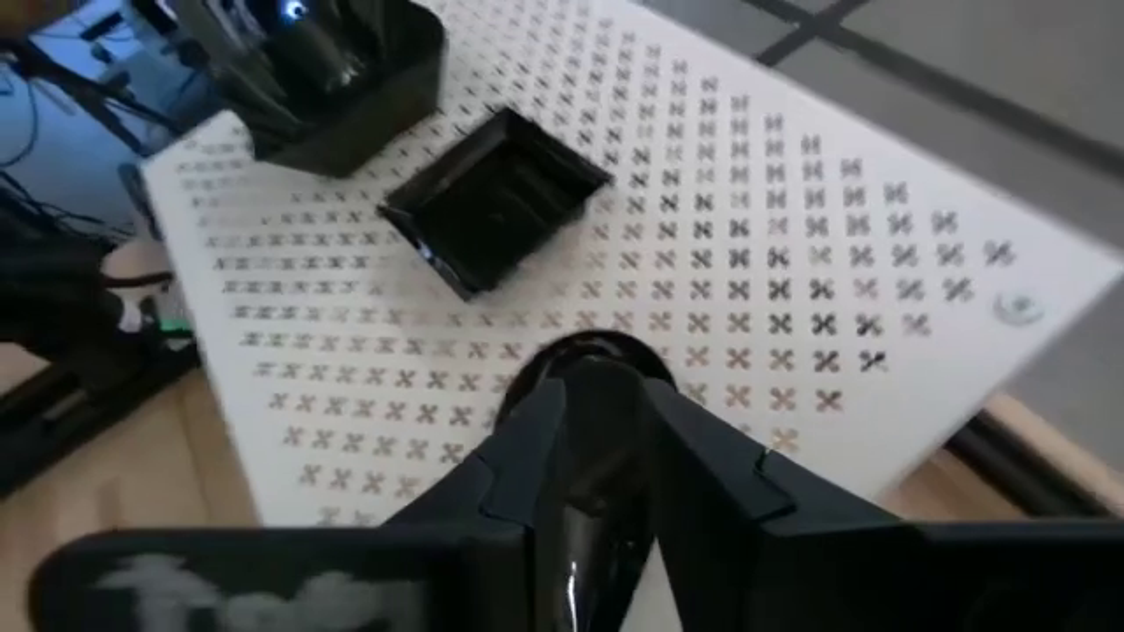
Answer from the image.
* **the small square plate at pixel (496, 197) - width:** 60 mm
* **distance from the small square plate at pixel (496, 197) to the white perforated platform at pixel (843, 264):** 113 mm
* **the teardrop plate at pixel (589, 376) camera depth:** 149 mm
